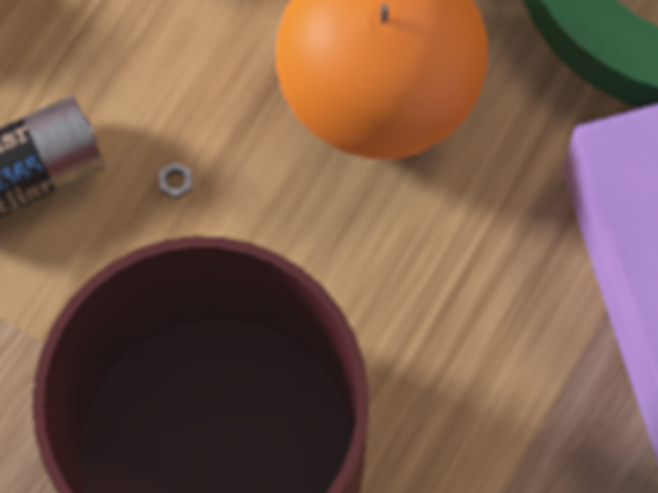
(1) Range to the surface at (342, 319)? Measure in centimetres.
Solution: 58.3 cm.
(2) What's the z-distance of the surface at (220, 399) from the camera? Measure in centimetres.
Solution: 66.6 cm.
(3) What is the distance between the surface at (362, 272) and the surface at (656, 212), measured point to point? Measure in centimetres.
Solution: 9.6 cm.
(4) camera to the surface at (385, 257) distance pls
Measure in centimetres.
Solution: 68.2 cm.
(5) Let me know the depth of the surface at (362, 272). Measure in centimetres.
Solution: 68.1 cm.
